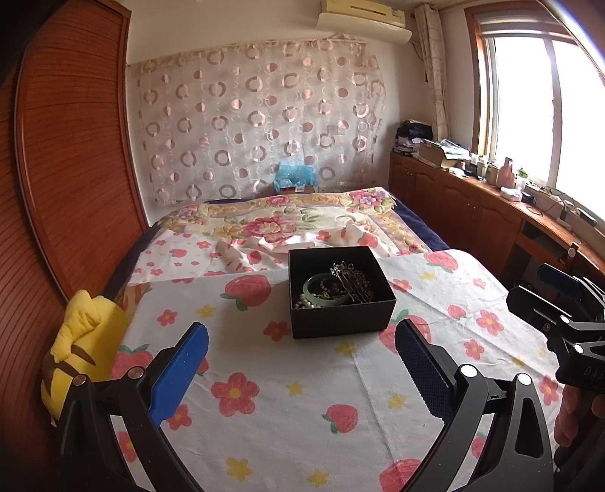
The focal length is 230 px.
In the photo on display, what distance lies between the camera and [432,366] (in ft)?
0.225

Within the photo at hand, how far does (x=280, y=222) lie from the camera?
119.8 centimetres

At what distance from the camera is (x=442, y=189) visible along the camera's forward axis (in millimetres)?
1466

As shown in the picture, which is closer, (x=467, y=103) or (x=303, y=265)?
(x=303, y=265)

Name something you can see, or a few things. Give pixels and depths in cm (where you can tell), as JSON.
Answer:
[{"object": "bright window", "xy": [547, 105]}, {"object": "louvred brown wooden wardrobe", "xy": [64, 159]}, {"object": "open black square cardboard box", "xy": [341, 321], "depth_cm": 26.9}, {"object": "pale green bangle", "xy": [324, 293]}, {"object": "cluttered wooden worktop", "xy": [503, 193]}, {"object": "silver wavy-pronged hairpin", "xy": [351, 279], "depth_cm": 35.3}]

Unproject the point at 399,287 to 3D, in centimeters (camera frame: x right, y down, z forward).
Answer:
(16.1, 4.9, 35.9)

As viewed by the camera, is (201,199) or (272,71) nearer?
(272,71)

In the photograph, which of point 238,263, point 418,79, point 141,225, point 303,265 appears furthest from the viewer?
point 418,79

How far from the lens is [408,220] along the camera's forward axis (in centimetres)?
118.2

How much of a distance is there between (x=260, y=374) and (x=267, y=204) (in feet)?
4.021

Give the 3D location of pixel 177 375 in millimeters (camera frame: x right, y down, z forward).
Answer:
(-49, 46, 73)

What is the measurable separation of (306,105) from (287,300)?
6.391 feet

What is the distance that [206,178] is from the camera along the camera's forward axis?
189.6cm

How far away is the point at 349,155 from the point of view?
6.429 ft

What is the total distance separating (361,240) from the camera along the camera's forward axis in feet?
2.785

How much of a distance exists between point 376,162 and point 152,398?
93.93 inches

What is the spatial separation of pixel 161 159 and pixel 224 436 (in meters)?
2.215

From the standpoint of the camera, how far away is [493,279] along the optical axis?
35.5cm
